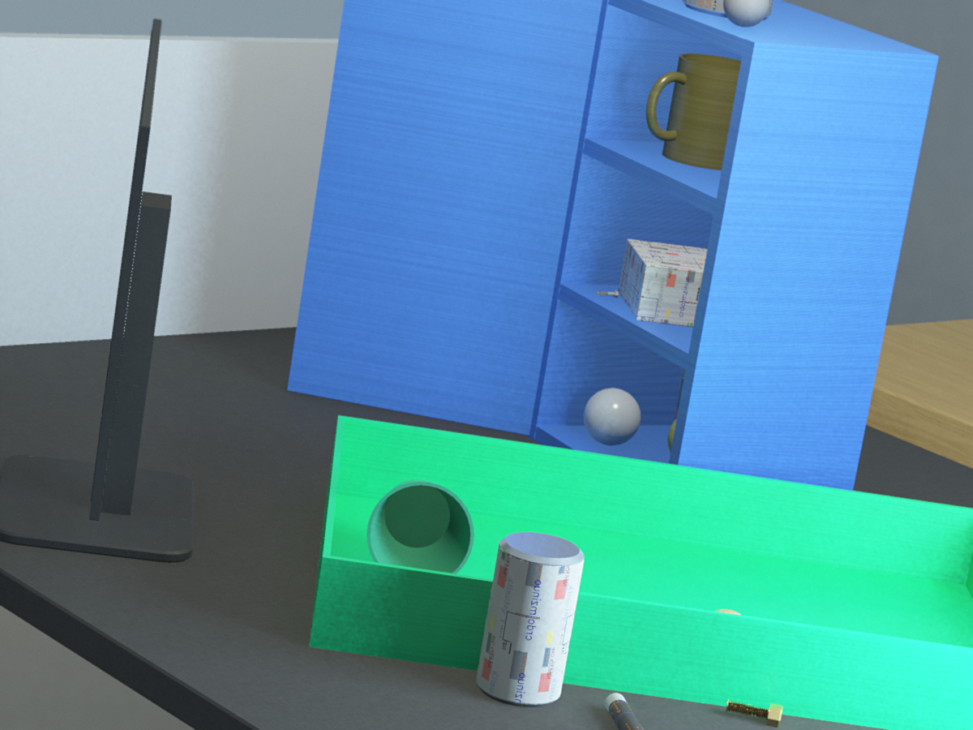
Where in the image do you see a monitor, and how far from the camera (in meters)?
(130, 498), 2.566 meters

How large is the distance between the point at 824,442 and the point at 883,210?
23.0 cm

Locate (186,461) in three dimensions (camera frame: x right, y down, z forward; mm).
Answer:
(-276, 89, 2777)

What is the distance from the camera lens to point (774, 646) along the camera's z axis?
237.0 centimetres

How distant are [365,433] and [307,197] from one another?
23.42 inches

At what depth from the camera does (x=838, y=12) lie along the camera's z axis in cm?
695.2

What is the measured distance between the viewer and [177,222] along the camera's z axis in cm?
315.6

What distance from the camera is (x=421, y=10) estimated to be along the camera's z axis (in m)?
2.94

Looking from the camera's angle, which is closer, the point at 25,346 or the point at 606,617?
the point at 606,617

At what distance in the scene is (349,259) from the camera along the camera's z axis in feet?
9.87

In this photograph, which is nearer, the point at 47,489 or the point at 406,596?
the point at 406,596

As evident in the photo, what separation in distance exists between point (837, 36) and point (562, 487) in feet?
1.65

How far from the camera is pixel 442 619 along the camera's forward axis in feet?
7.74

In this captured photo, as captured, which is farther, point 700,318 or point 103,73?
point 103,73

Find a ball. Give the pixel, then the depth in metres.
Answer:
[611, 416], 2.962 metres

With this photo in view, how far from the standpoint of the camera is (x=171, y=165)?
312.9 centimetres

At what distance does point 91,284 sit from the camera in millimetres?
3105

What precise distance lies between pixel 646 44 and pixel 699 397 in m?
0.38

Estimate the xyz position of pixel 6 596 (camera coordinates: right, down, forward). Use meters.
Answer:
(-0.385, 0.186, 2.417)
